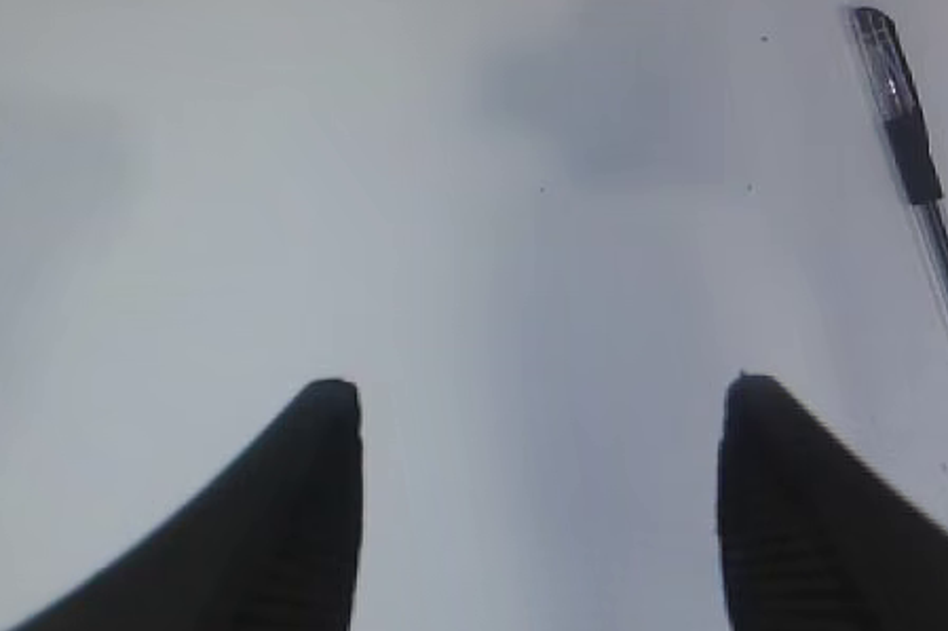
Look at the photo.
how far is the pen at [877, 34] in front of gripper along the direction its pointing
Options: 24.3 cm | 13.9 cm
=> 24.3 cm
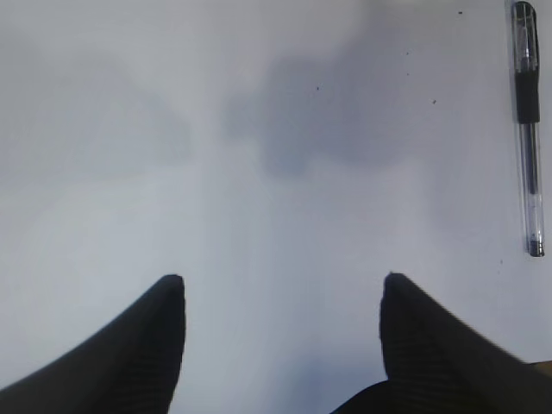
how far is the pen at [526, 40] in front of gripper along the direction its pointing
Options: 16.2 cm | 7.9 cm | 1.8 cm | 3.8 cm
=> 16.2 cm
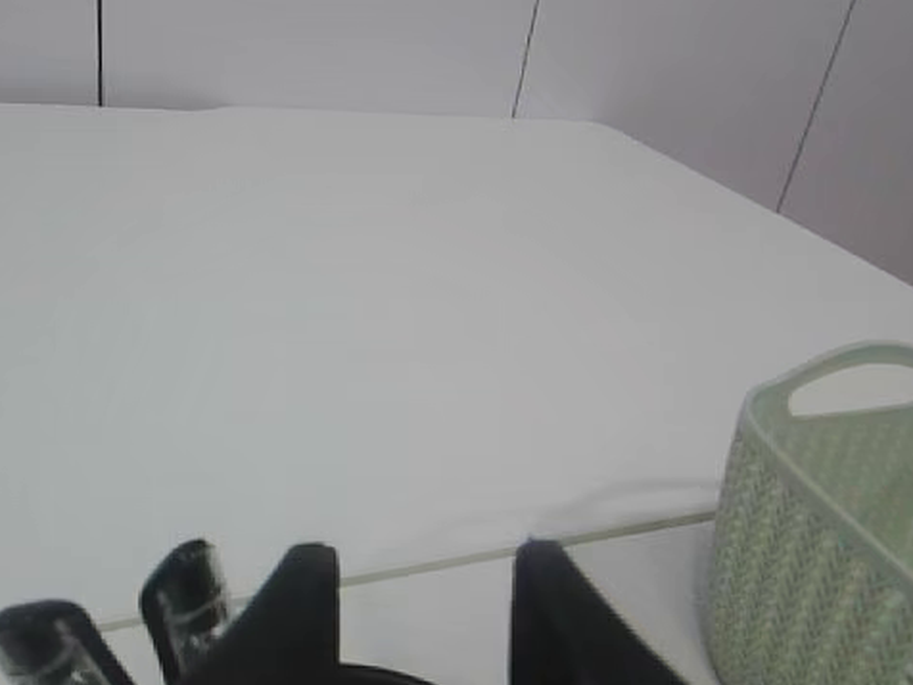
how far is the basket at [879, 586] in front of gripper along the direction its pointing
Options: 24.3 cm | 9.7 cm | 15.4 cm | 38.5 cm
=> 9.7 cm
